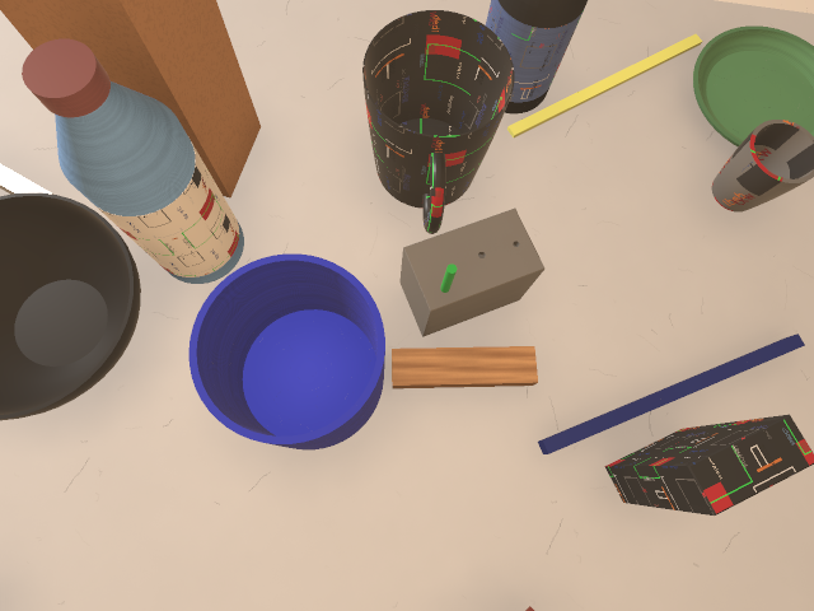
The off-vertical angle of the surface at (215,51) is 0 deg.
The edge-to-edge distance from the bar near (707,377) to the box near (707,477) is 2.0 centimeters.
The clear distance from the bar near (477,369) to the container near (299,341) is 0.6 centimeters.
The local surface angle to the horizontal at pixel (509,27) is 90 deg.
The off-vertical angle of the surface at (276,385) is 90 deg.
